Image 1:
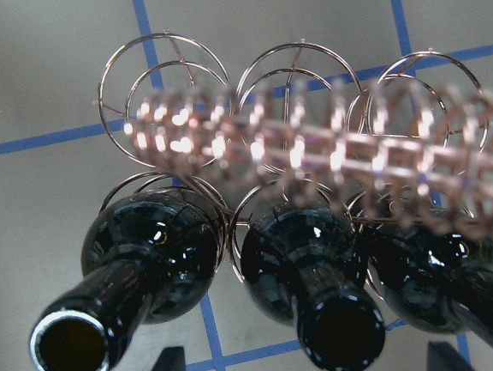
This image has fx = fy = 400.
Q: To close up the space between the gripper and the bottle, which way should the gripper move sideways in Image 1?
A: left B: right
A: A: left
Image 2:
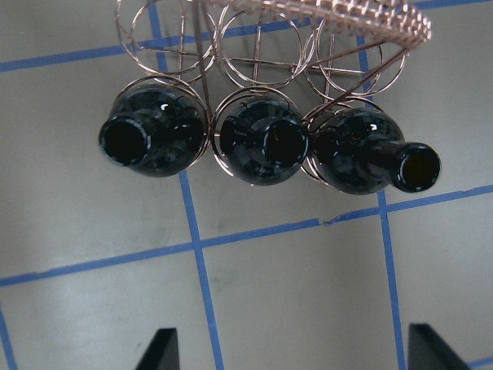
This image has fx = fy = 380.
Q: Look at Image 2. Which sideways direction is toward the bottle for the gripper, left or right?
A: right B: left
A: A: right
